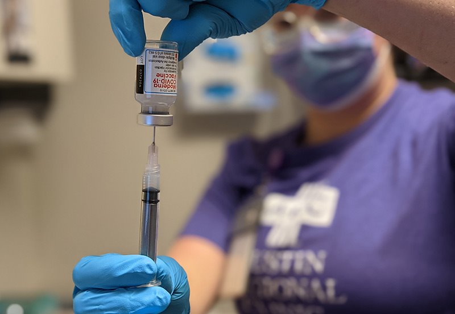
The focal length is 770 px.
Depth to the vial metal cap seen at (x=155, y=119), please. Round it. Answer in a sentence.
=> The distance between the camera and the vial metal cap seen at (x=155, y=119) comes out to 42 cm.
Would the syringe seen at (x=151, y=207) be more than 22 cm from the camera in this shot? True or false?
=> true
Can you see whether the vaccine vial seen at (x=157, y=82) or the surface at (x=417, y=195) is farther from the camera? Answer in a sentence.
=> Of the vaccine vial seen at (x=157, y=82) and the surface at (x=417, y=195), the one farther from the camera is the surface at (x=417, y=195).
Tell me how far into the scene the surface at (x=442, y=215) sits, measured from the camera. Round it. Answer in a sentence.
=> The z-distance from the camera to the surface at (x=442, y=215) is 60 cm.
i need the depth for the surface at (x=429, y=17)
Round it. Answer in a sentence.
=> The depth at the surface at (x=429, y=17) is 44 cm.
